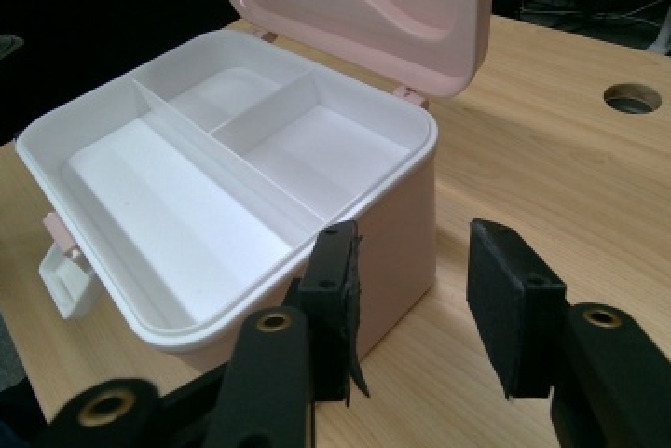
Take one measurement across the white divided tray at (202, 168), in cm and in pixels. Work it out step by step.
Real span ≈ 15.7 cm
Edges: (87, 255), (354, 82)
Span in the image = √((354 − 87)² + (255 − 82)²) = 318 px
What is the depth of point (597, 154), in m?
0.349
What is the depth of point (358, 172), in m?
0.218
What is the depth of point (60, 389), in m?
0.278
